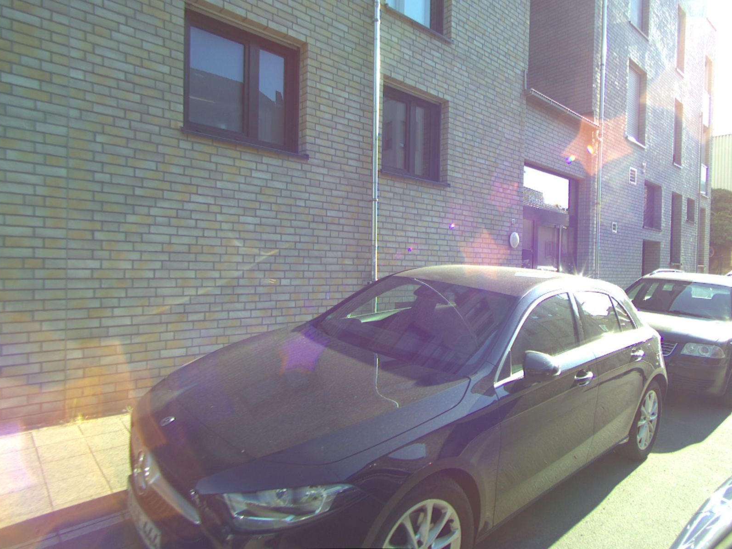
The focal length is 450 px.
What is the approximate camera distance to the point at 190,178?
4347mm

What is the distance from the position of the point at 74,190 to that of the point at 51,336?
1162 mm

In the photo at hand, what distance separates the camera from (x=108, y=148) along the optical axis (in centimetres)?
388

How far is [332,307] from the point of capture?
343 centimetres

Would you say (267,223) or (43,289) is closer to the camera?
(43,289)

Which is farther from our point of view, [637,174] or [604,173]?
[637,174]

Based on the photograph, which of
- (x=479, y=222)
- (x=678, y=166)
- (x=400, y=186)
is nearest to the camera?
(x=400, y=186)

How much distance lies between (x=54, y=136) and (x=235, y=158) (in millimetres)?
1547

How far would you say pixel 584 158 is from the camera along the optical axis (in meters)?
10.2

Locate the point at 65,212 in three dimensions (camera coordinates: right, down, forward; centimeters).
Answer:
(-247, -49, 369)

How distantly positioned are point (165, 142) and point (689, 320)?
6.02 meters

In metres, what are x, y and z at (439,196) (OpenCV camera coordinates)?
(1.10, -1.13, 6.81)

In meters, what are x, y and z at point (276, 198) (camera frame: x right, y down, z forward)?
(-0.99, -0.80, 4.97)

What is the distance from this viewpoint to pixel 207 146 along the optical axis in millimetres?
4463

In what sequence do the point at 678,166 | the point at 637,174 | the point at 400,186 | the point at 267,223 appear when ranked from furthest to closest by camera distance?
1. the point at 678,166
2. the point at 637,174
3. the point at 400,186
4. the point at 267,223

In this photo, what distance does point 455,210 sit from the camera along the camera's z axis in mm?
7098

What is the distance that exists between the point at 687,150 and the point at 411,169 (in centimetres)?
1322

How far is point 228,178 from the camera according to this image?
181 inches

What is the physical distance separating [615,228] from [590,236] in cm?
140

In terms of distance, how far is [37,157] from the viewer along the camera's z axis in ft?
11.6

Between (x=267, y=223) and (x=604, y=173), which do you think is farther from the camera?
(x=604, y=173)

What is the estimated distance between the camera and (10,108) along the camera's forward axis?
135 inches

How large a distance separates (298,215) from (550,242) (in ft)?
32.2
